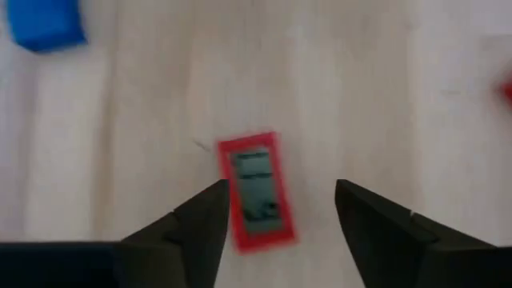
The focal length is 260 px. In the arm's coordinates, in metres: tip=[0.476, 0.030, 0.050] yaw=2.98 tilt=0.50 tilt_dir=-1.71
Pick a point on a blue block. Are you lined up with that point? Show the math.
Blue block: pixel (45, 22)
Spot straight below the gripper: (276, 187)
Gap right in the image ~ -0.127 m
Gap up in the image ~ 0.090 m
Image right, in the arm's axes = (cos(yaw), sin(yaw)) = (cos(2.98), sin(2.98)) = (-0.987, 0.161)
Image up, in the arm's axes = (-sin(yaw), cos(yaw)) = (-0.161, -0.987)
Move = gap right * image right + gap up * image up = -0.127 * (-0.987, 0.161) + 0.090 * (-0.161, -0.987) = (0.111, -0.109) m
Target = tip + move = (0.476, 0.030) + (0.111, -0.109) = (0.587, -0.079) m
Length of the move = sqrt(0.111**2 + (-0.109)**2) = 0.156 m
Lined up (within 0.02 m)? 0.156 >= 0.02, so no
